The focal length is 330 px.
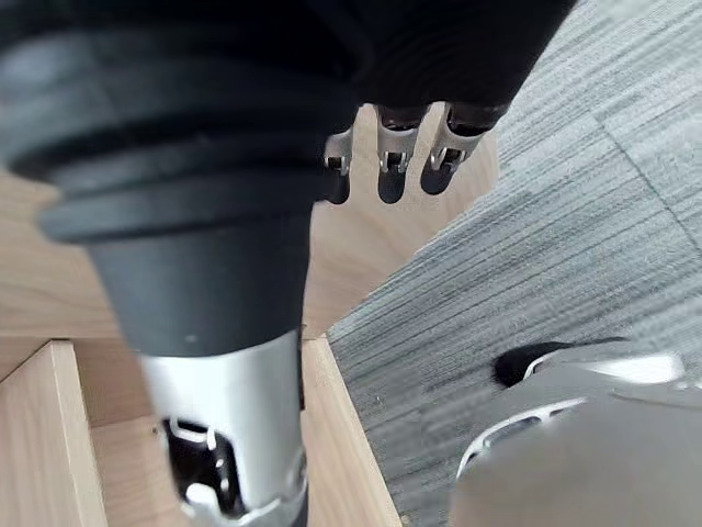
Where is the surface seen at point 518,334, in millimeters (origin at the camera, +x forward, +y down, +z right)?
(534, 94, 284)

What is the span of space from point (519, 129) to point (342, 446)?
63.8 centimetres

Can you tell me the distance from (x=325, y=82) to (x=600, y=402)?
8.64 inches

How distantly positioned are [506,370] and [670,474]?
43.8cm

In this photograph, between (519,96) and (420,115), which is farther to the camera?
(519,96)

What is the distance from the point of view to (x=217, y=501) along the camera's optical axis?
0.06 metres

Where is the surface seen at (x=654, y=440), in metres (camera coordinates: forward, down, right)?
(0.142, 0.073, 0.138)

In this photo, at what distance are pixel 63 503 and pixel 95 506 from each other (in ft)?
0.09

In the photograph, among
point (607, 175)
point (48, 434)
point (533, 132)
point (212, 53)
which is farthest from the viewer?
point (533, 132)

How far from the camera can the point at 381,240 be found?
1.528ft

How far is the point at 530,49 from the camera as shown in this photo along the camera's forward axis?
0.228 feet

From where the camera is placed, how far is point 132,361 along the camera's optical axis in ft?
1.28

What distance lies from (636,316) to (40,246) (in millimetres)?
676

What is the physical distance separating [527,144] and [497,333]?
32.9 cm

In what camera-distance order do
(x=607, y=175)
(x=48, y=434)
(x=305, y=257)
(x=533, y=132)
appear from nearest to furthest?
1. (x=305, y=257)
2. (x=48, y=434)
3. (x=607, y=175)
4. (x=533, y=132)

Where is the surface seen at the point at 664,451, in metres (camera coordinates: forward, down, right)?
(0.135, 0.074, 0.135)

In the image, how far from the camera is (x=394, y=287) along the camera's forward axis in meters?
0.64

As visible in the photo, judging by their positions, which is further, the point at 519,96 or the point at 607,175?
the point at 519,96

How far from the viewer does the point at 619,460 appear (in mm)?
143

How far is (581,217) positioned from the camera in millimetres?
517

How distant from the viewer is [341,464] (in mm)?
570

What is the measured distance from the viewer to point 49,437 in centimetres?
27.0

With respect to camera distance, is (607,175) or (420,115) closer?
(420,115)
